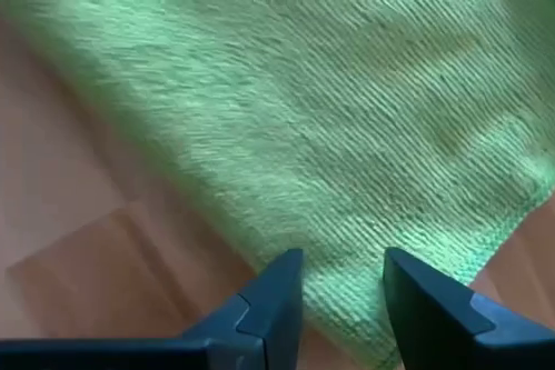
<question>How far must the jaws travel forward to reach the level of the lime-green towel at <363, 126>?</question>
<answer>Projected onto the approach axis, the distance from the fingertips to the lime-green towel at <363, 126> comes to 2.4 cm.</answer>
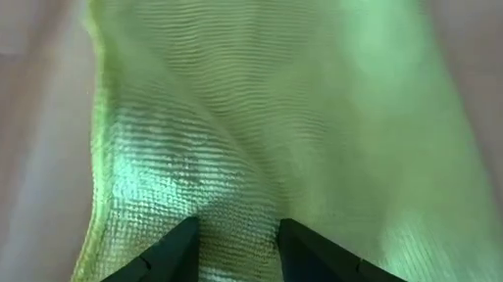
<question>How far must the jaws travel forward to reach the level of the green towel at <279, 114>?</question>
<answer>Projected onto the approach axis, the distance from the fingertips to the green towel at <279, 114> comes to 2.6 cm.</answer>
